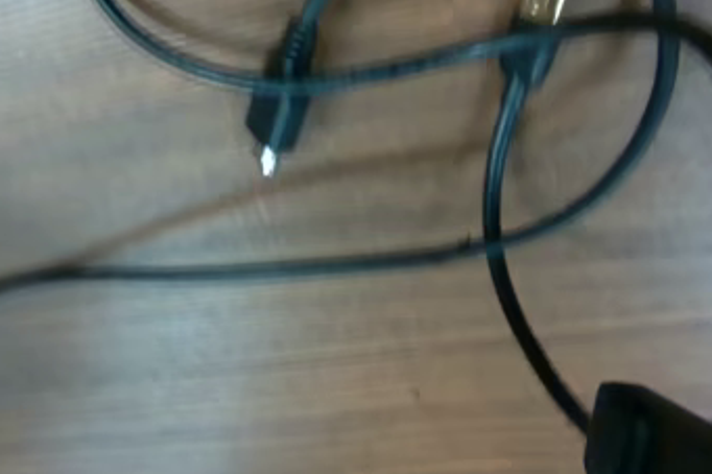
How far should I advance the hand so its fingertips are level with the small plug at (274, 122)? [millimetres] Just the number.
139
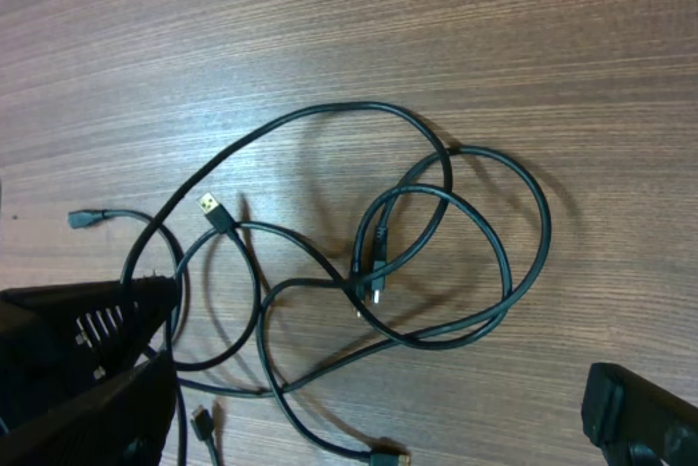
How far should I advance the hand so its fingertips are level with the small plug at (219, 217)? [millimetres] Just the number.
234
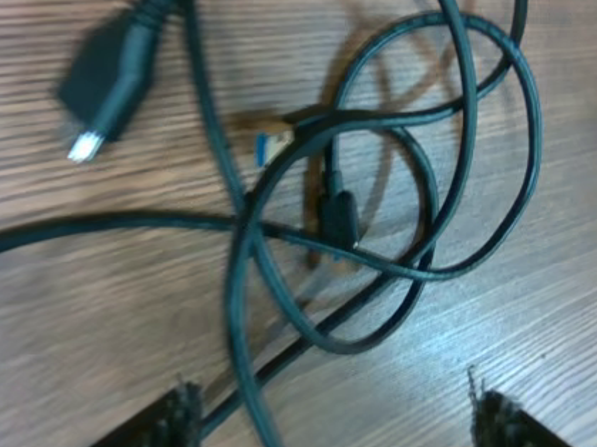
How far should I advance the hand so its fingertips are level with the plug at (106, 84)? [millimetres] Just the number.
55
